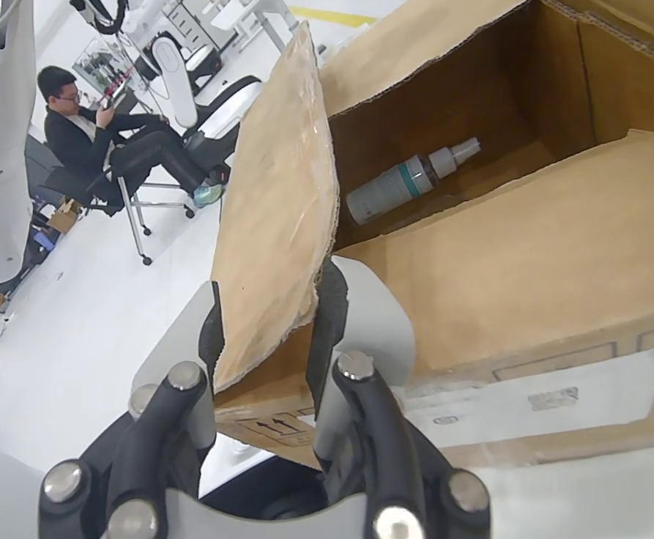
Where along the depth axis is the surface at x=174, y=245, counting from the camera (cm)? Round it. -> 222 cm, roughly.
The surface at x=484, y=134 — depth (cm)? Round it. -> Somewhere near 34 cm.
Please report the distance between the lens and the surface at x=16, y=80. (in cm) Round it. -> Roughly 23 cm from the viewpoint.
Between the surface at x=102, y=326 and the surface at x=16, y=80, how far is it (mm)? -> Close to 2397 mm.
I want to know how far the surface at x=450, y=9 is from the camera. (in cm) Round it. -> Approximately 24 cm.
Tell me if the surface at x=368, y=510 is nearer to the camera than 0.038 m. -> No.
